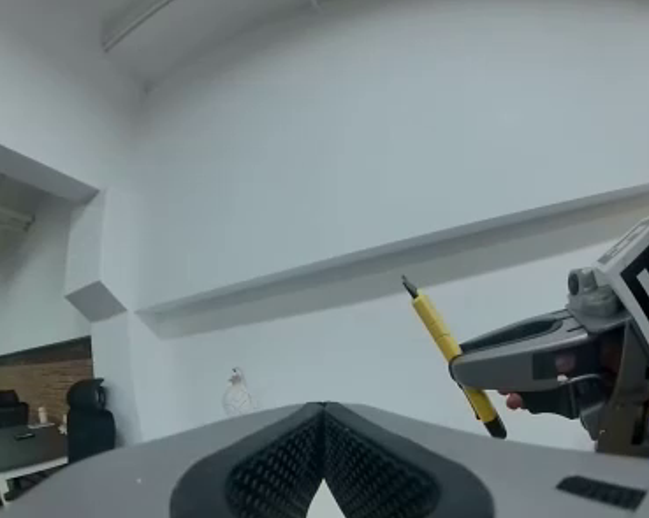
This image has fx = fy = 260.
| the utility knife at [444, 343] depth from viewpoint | 19 cm |
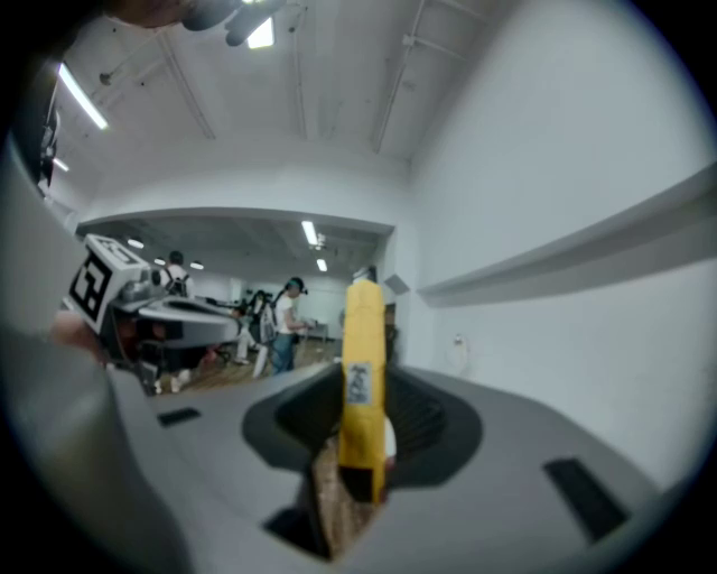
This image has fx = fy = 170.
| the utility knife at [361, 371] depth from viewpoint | 10 cm |
